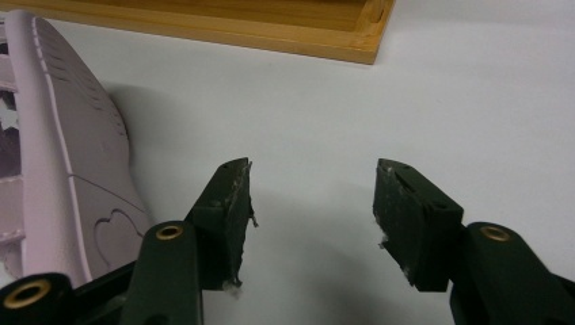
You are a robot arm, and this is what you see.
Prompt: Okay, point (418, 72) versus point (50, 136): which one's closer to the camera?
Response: point (50, 136)

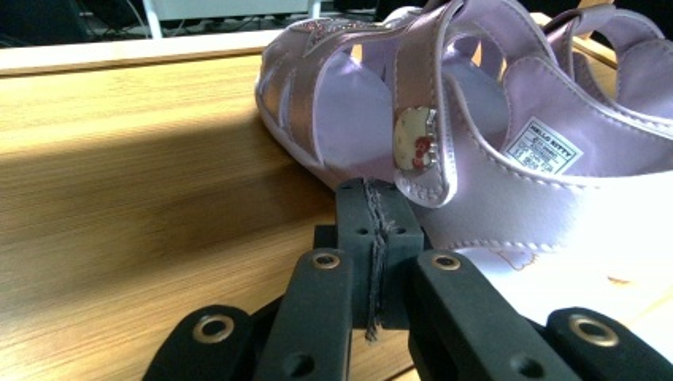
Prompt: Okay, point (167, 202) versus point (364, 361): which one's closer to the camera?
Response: point (364, 361)

